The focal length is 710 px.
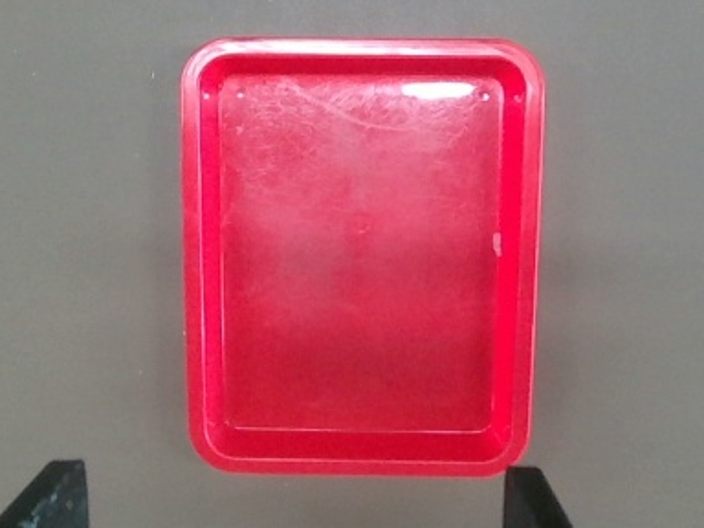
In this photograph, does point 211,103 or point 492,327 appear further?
point 492,327

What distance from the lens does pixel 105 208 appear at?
558 millimetres

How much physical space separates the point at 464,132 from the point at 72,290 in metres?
0.34

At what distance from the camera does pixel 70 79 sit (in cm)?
54.0

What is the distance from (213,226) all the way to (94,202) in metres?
0.10

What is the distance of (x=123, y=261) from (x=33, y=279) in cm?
7.6

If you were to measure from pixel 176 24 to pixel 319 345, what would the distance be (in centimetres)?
27.3

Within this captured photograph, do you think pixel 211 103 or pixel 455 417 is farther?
pixel 455 417

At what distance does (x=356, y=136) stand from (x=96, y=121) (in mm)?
203

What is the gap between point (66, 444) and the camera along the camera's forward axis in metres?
0.59

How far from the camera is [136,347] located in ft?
1.90

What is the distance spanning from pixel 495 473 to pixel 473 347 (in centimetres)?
10.0

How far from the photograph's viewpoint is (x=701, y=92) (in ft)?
1.74

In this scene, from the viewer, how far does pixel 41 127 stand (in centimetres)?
54.7

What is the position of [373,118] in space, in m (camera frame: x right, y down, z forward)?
(0.016, -0.112, 0.539)

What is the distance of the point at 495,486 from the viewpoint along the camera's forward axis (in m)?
0.59

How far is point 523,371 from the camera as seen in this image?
55.2 centimetres

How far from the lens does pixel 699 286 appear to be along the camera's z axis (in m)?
0.56

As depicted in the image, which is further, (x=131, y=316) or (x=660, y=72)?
(x=131, y=316)

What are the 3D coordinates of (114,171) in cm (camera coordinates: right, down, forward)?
(-18.6, -7.3, 55.2)

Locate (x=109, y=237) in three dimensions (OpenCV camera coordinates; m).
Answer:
(-0.193, -0.022, 0.562)
